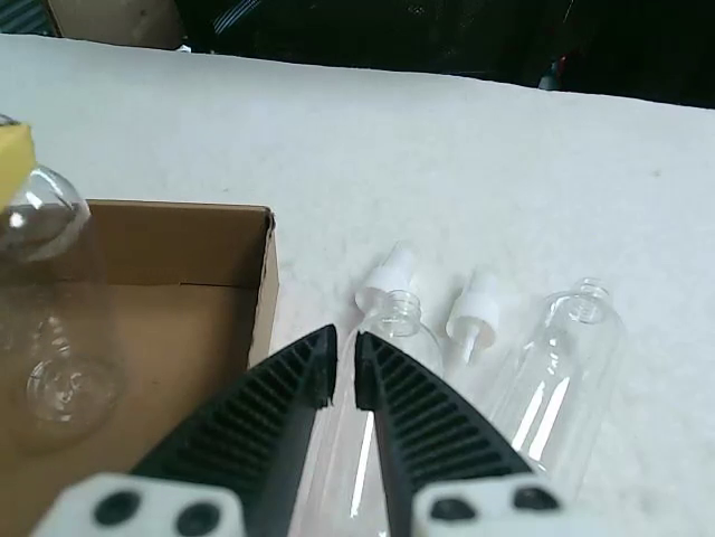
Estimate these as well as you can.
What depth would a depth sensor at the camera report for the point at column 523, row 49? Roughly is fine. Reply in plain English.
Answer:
Relative to the camera, the point at column 523, row 49 sits at a depth of 65 centimetres.
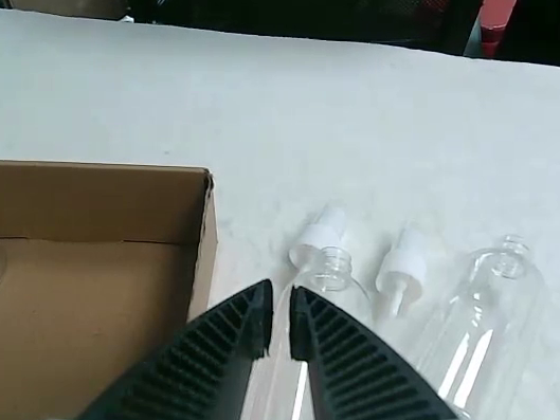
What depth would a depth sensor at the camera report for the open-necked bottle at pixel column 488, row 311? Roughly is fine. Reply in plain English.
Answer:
Relative to the camera, the open-necked bottle at pixel column 488, row 311 sits at a depth of 26 centimetres.
